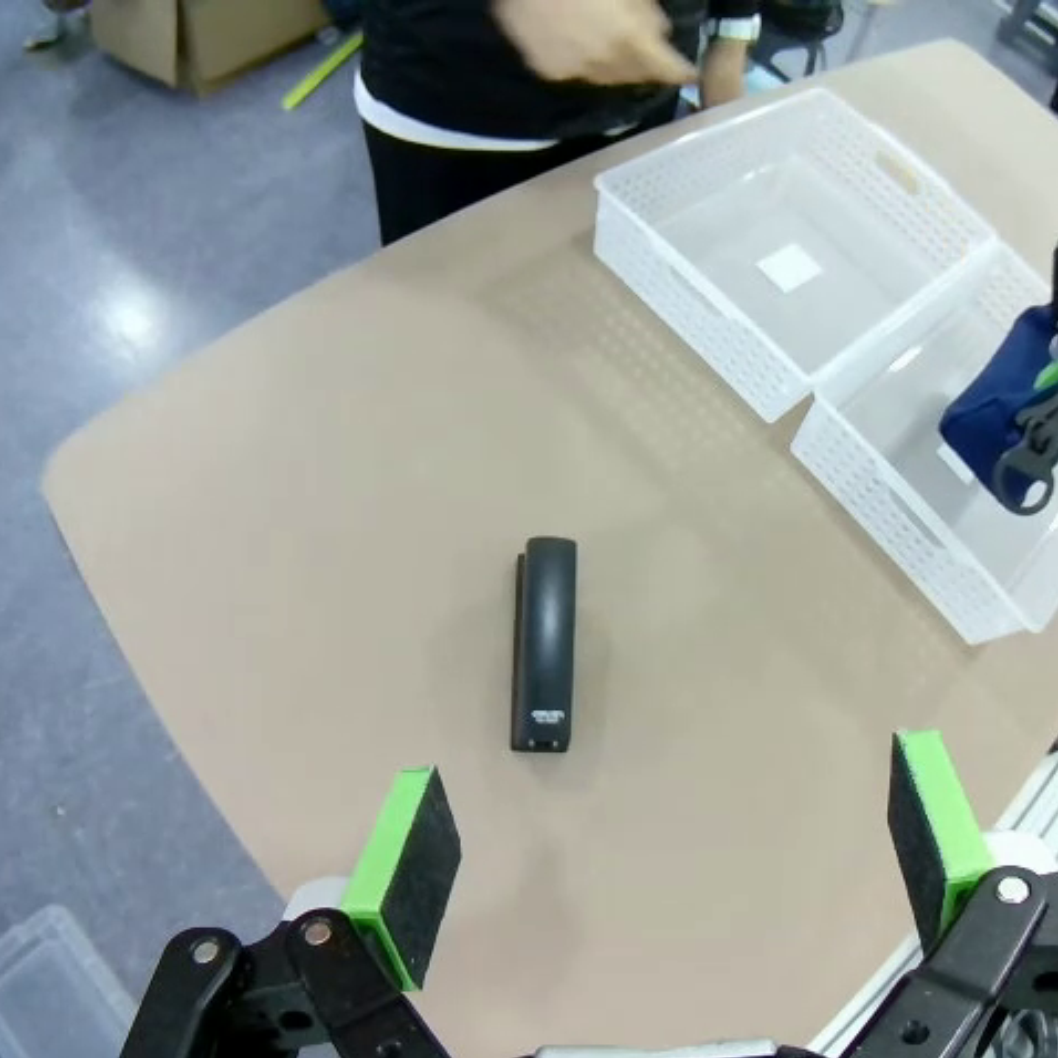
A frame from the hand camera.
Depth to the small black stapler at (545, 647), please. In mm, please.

Its depth is about 421 mm.

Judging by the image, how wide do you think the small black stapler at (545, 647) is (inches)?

I'd put it at 1.3 in.

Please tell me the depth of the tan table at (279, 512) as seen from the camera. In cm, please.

I'd estimate 47.5 cm.

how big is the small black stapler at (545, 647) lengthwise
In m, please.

close to 0.116 m

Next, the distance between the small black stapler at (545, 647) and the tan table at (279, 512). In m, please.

It's about 0.193 m.

